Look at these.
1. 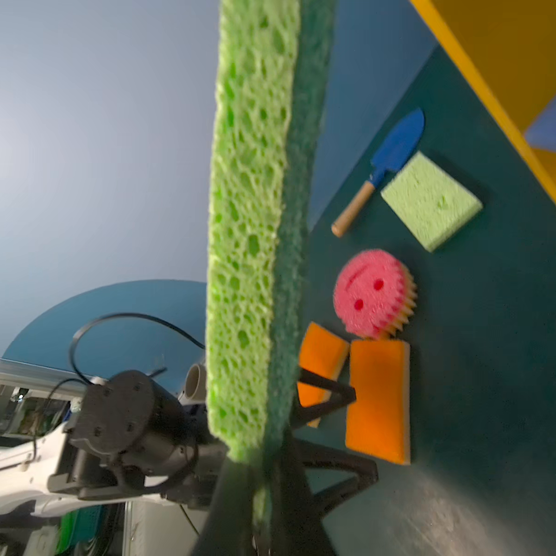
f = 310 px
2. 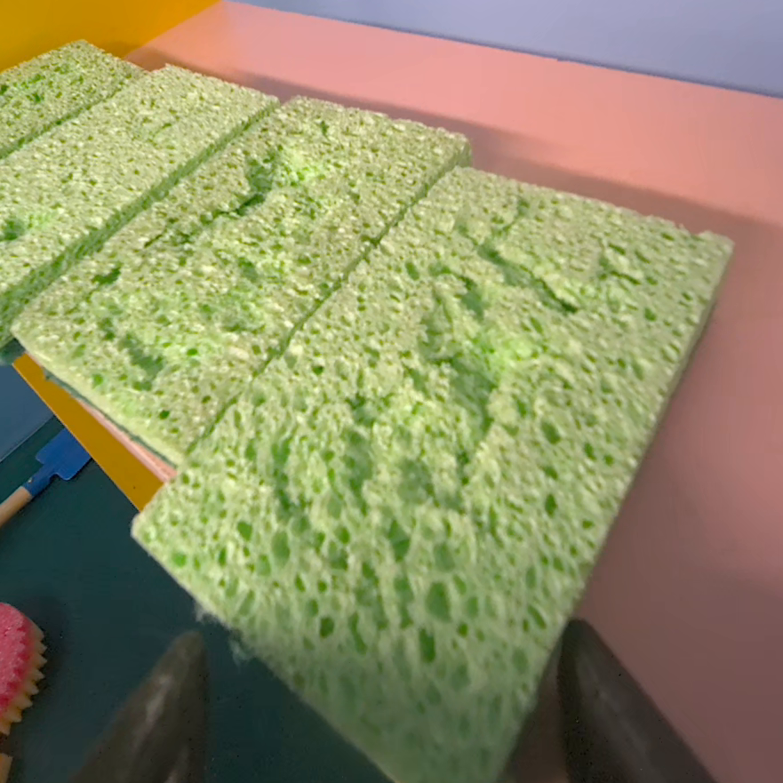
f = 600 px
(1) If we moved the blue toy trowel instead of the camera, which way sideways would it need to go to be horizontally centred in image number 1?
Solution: left
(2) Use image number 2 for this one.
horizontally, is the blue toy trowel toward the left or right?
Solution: left
